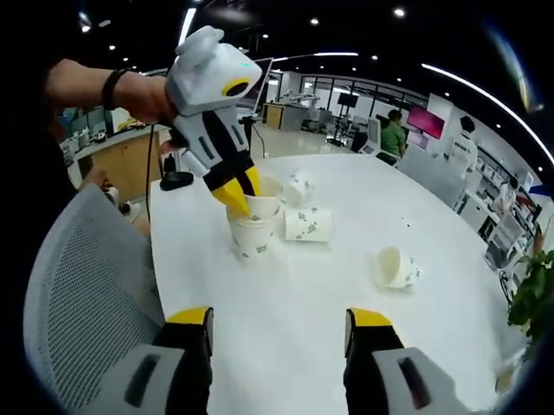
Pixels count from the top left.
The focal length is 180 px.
Roughly how long would you say the white paper cup at [310, 224] is?
A) 0.023 m
B) 0.082 m
C) 0.044 m
D) 0.012 m
Answer: B) 0.082 m
distance from camera to the dark computer mouse?
A) 1.617 m
B) 0.420 m
C) 0.824 m
D) 0.214 m
Answer: B) 0.420 m
What's the grasp width for the white paper cup at [310, 224]?
A) 0.055 m
B) 0.131 m
C) 0.203 m
D) 0.085 m
Answer: A) 0.055 m
